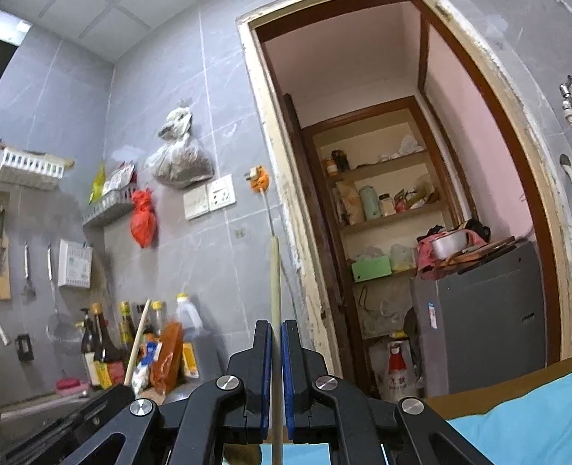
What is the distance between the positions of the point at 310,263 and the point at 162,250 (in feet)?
1.535

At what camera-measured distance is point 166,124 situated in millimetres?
753

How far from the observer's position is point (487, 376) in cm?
73.3

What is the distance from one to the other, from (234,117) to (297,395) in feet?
2.728

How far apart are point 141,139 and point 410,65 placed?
1799 millimetres

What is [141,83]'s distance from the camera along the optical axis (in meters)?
0.991

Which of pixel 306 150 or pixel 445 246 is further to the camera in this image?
pixel 306 150

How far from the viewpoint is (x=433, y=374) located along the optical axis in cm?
97.5

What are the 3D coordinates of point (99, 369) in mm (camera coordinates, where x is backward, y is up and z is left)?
(-577, -376, 523)

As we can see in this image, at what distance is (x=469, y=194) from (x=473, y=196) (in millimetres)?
34

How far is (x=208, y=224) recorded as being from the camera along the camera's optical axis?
761mm

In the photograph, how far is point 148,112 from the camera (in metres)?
0.931

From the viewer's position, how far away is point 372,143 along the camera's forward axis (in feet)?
6.548

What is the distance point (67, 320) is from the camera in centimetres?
67.5

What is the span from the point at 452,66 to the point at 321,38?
0.805m

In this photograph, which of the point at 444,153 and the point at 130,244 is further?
the point at 444,153

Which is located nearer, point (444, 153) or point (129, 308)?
point (129, 308)

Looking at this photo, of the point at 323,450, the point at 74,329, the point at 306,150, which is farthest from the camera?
the point at 306,150

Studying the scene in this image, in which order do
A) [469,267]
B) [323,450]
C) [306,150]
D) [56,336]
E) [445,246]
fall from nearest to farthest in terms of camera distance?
[323,450], [56,336], [469,267], [445,246], [306,150]

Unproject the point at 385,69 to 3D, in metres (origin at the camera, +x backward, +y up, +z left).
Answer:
(-1.765, 1.254, -0.765)

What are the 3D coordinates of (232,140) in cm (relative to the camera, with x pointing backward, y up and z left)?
(-77.2, 27.0, 15.3)

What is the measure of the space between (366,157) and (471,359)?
1.595 m

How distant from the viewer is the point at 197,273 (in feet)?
2.480
